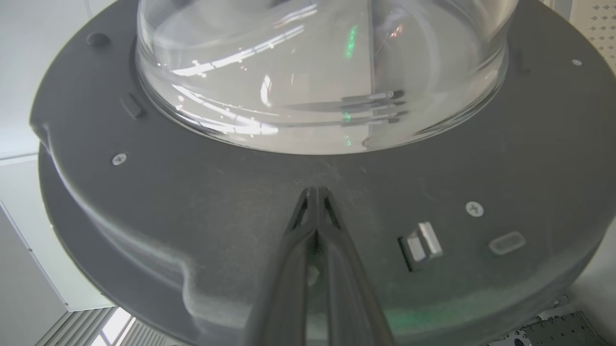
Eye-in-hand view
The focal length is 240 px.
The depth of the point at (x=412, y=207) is 12.4 cm.
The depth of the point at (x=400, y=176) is 13.6 cm.
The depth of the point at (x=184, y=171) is 14.1 cm.
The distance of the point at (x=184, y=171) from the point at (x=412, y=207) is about 13.1 cm.
